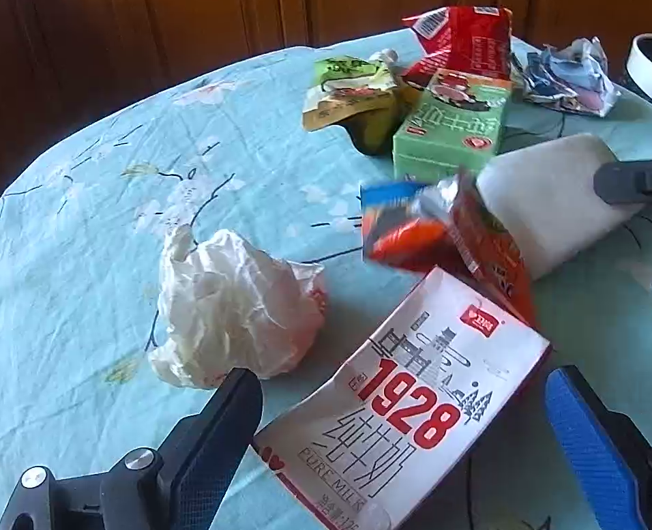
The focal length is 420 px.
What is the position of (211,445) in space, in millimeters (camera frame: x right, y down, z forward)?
(-27, 40, 88)

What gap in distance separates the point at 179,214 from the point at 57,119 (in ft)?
4.563

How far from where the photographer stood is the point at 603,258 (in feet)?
0.592

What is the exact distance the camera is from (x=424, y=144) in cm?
20.7

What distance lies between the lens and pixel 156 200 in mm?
262

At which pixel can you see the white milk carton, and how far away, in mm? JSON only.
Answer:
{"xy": [413, 413], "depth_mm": 108}

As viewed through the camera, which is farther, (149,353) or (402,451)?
(149,353)

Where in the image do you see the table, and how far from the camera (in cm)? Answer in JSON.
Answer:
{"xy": [58, 236], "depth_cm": 25.8}

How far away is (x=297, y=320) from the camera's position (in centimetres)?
14.4

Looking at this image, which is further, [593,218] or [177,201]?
[177,201]

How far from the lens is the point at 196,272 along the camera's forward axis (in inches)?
5.26

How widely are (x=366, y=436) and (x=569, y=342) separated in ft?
0.335

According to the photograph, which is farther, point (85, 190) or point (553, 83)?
point (85, 190)

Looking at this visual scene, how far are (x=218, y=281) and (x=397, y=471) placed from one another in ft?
0.254

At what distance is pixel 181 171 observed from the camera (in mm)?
278

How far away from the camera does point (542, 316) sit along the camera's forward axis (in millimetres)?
164

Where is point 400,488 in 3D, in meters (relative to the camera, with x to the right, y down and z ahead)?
(0.017, 0.058, 0.098)

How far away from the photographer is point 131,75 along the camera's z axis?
1.106 metres

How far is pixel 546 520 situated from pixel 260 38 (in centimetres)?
103.9
